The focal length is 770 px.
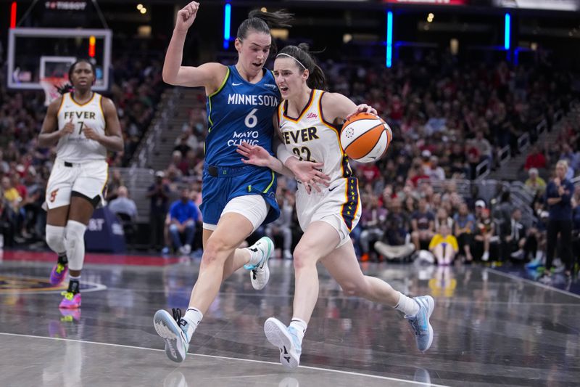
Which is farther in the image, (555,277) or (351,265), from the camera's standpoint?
(555,277)

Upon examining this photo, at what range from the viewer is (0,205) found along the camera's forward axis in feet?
55.9

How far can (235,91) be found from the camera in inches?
213

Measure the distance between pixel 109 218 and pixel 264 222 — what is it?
10.3 m

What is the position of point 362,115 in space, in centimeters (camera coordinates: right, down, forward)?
(49, -52, 515)

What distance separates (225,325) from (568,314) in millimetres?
3811

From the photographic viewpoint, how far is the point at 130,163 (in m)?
21.7

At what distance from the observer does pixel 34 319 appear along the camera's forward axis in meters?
6.64

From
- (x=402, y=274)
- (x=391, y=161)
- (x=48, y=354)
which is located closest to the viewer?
(x=48, y=354)

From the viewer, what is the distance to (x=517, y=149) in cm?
2239

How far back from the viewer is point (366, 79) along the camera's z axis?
2598 cm

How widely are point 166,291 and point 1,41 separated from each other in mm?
21986

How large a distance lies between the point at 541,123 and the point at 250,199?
20.1 meters

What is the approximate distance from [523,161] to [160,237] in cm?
1107

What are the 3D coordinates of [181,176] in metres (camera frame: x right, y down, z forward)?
(-2.63, -0.40, 18.66)

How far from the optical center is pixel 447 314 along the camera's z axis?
7852 mm

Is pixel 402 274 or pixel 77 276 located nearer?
pixel 77 276

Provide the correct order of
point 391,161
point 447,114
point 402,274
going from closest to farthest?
point 402,274 → point 391,161 → point 447,114

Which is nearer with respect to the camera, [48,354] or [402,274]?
[48,354]

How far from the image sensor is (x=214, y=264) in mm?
5020

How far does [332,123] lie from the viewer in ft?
17.5

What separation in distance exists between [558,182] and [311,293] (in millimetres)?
8717

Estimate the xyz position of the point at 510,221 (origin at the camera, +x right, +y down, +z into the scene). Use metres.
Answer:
(4.60, 0.58, 16.08)
